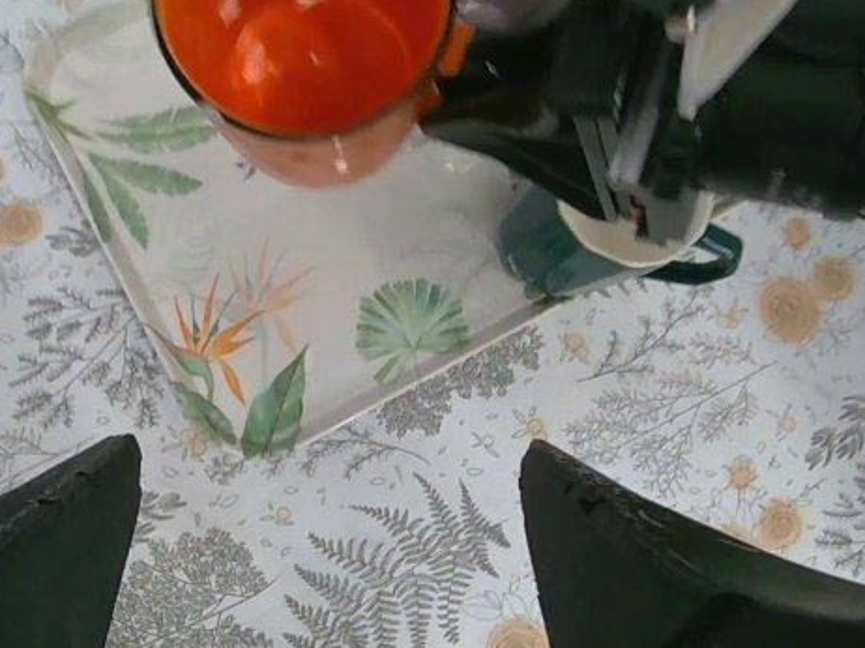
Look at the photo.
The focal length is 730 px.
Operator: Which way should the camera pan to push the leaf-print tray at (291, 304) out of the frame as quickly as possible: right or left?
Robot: right
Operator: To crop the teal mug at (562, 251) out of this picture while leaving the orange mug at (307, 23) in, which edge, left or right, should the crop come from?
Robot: right
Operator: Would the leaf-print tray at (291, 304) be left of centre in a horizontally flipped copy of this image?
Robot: no
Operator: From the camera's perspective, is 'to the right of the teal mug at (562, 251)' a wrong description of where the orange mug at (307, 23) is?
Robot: yes
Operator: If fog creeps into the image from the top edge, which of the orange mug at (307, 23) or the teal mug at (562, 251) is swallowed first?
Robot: the orange mug
